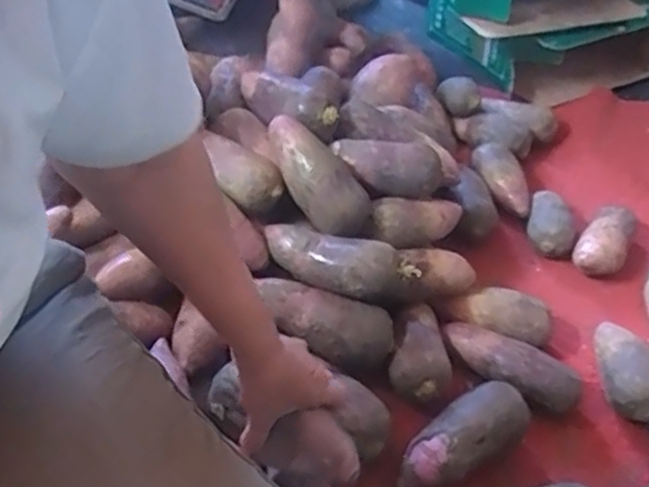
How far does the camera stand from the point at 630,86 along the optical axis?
138.1 cm

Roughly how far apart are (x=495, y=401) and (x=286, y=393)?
258 mm

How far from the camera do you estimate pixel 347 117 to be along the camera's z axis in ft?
2.89

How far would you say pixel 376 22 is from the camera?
145.4 cm

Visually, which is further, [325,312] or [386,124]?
[386,124]

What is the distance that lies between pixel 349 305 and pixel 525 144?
0.48 meters

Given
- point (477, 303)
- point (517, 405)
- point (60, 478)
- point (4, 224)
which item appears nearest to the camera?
point (4, 224)

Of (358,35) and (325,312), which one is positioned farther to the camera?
(358,35)

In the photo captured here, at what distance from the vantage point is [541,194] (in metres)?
1.03

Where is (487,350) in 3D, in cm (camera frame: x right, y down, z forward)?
(19.6, 12.8, 83.7)

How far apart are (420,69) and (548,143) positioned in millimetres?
251

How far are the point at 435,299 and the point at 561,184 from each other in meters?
0.38

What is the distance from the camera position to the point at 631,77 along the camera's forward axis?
1.35 metres

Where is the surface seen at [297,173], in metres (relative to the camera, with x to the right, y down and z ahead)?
(-0.032, -0.082, 0.811)

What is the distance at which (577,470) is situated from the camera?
30.88 inches

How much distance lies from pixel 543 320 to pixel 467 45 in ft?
2.19

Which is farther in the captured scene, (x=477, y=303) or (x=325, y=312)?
(x=477, y=303)

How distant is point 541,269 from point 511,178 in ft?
0.47

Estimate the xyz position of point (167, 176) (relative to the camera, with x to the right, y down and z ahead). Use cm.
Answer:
(-10.5, -4.4, 46.5)

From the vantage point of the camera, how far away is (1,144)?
268 millimetres

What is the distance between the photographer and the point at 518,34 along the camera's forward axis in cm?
117.4

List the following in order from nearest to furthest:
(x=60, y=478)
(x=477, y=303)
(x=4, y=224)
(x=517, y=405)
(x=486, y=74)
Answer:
1. (x=4, y=224)
2. (x=60, y=478)
3. (x=517, y=405)
4. (x=477, y=303)
5. (x=486, y=74)

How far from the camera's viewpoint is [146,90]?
35.7 centimetres
